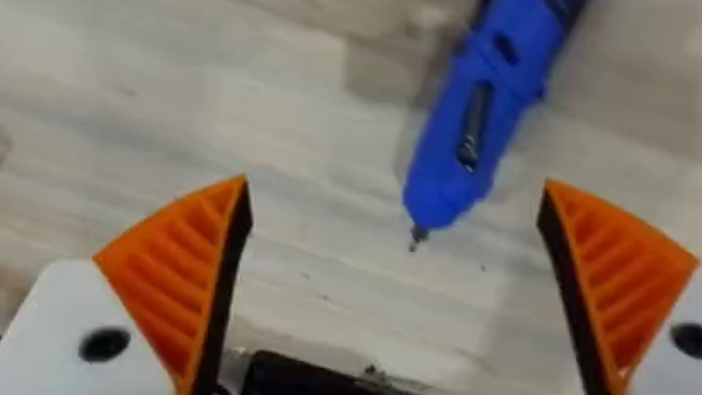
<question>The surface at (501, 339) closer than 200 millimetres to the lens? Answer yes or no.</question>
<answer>no</answer>
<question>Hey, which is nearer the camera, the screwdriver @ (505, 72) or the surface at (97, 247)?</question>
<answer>the screwdriver @ (505, 72)</answer>
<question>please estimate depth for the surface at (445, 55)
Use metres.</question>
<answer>0.346 metres</answer>
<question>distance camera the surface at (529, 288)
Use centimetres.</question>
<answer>40.9 centimetres</answer>
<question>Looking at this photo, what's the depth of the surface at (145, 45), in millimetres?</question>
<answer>370 millimetres</answer>
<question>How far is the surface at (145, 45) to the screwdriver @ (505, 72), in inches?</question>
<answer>8.2 inches</answer>
